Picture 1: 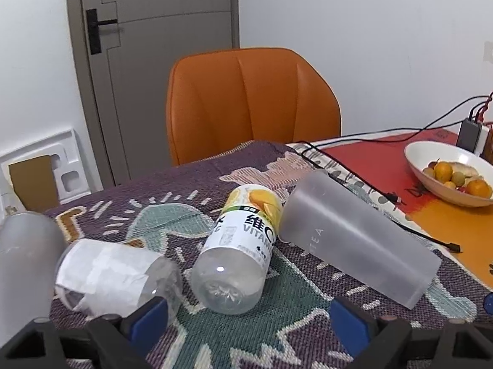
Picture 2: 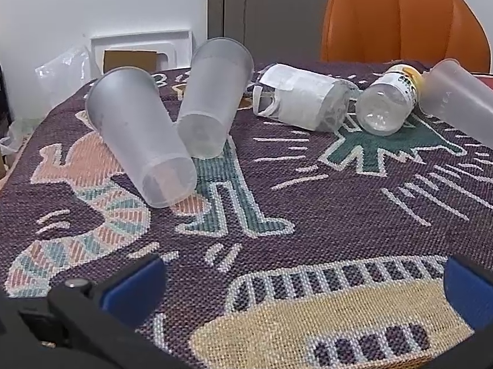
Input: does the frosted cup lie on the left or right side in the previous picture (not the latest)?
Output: right
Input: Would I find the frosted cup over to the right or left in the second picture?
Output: left
